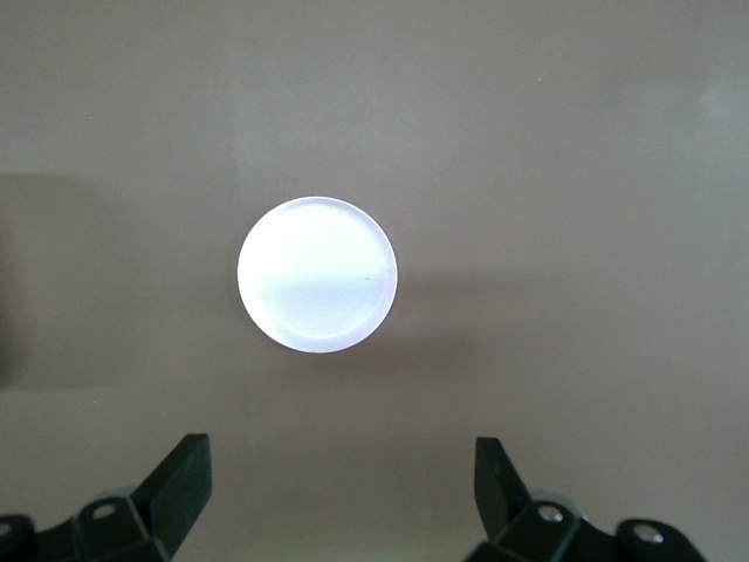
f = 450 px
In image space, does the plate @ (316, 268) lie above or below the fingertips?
Above

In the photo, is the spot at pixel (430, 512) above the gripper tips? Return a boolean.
False

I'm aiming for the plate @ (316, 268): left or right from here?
Left

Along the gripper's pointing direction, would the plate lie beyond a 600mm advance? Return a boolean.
False

